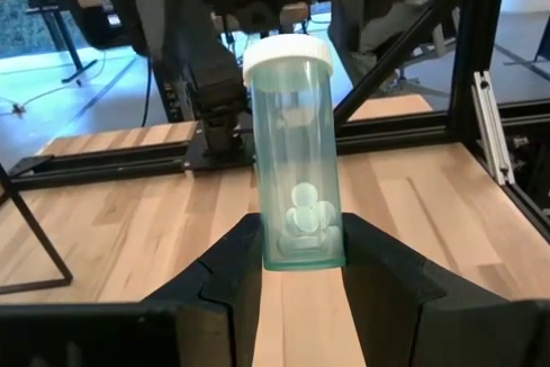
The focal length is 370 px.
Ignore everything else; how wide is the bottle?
23 mm.
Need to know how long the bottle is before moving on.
65 mm.
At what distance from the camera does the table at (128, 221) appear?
500 mm.
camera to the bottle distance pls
102 mm.
